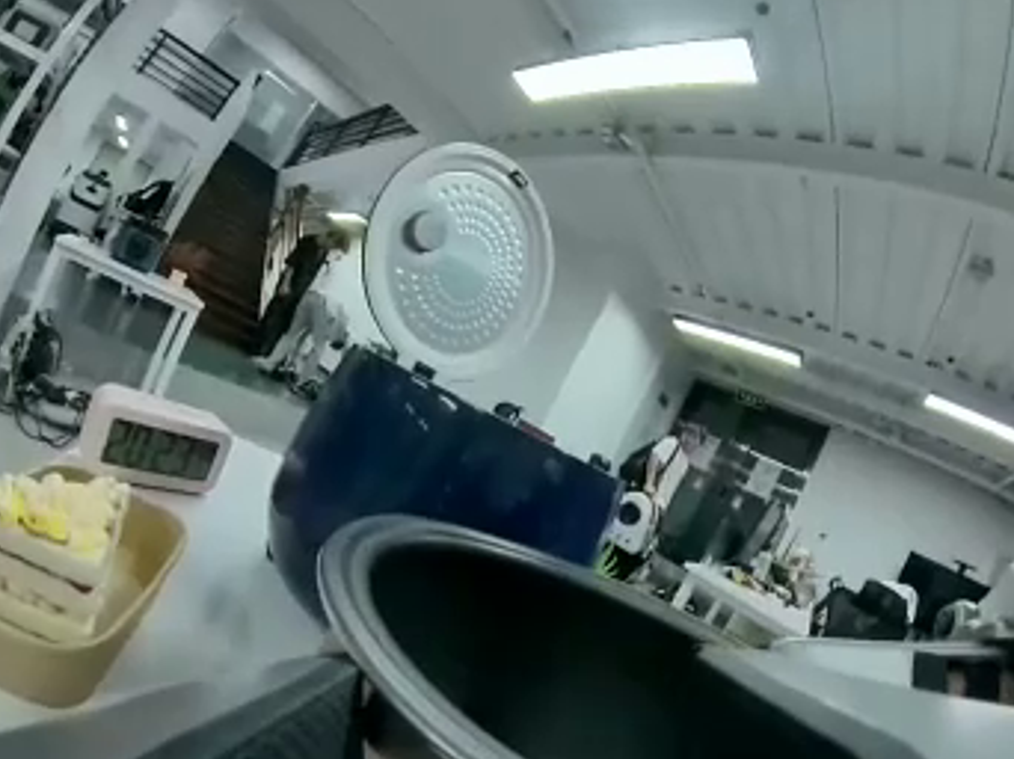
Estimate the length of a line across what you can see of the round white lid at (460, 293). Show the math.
Physical span ≈ 26.0 cm
Endpoints: (446, 147), (469, 374)
Span in the image = √((469 − 446)² + (374 − 147)²) = 228 px
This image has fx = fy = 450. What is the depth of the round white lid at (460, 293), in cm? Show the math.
Depth = focal length × physical span ÷ span in the image = 450 × 26.0 ÷ 228 = 51.3 cm
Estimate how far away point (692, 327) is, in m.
3.769
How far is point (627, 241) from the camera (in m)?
3.814
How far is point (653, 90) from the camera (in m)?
2.018
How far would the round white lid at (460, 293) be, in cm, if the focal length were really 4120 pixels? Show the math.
Depth = focal length × physical span ÷ span in the image = 4120 × 26.0 ÷ 228 = 469.8 cm
